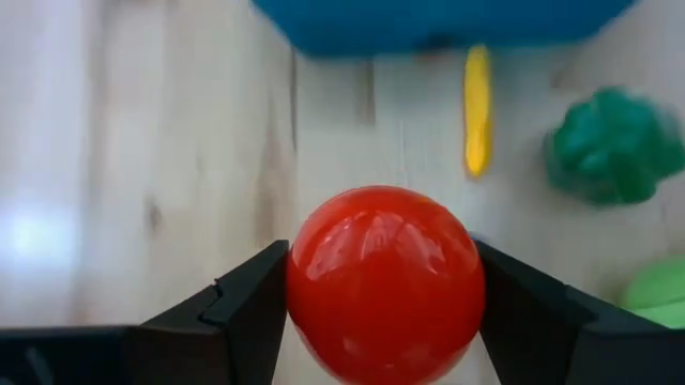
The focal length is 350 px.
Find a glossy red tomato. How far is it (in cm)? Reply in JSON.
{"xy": [386, 281], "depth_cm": 8.7}
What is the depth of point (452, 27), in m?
0.168
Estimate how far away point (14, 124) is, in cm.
23.4
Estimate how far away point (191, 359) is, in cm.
5.0
